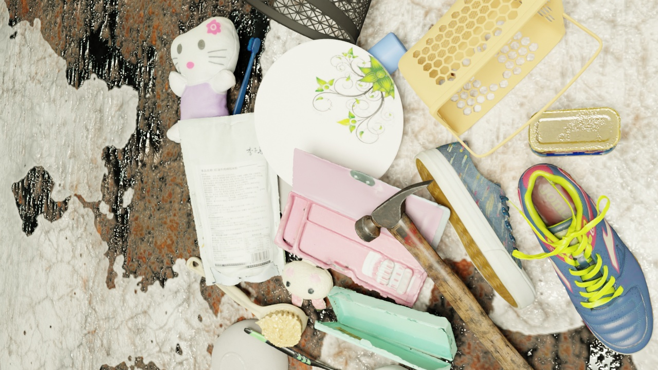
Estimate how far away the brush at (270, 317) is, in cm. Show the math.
Edge pixels: (185, 263), (306, 323)
Physical span across the view ≈ 22.5 cm
Apparent span = √((306 − 185)² + (323 − 263)²) = 135 px
Focal length ≈ 470 px
Distance from the camera = focal length × physical span / apparent span = 470 × 22.5 / 135 = 78.3 cm
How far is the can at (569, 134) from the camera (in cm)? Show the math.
Edge pixels: (528, 134), (620, 130)
Physical span across the view ≈ 11.1 cm
Apparent span = √((620 − 528)² + (134 − 130)²) = 92 px
Distance from the camera = focal length × physical span / apparent span = 470 × 11.1 / 92 = 56.7 cm
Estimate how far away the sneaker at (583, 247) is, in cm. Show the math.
Edge pixels: (517, 186), (653, 321)
Physical span across the view ≈ 22.3 cm
Apparent span = √((653 − 517)² + (321 − 186)²) = 192 px
Distance from the camera = focal length × physical span / apparent span = 470 × 22.3 / 192 = 54.6 cm
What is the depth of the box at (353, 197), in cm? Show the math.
Edge pixels: (292, 185), (437, 245)
Physical span across the view ≈ 22.5 cm
Apparent span = √((437 − 292)² + (245 − 185)²) = 157 px
Distance from the camera = focal length × physical span / apparent span = 470 × 22.5 / 157 = 67.4 cm
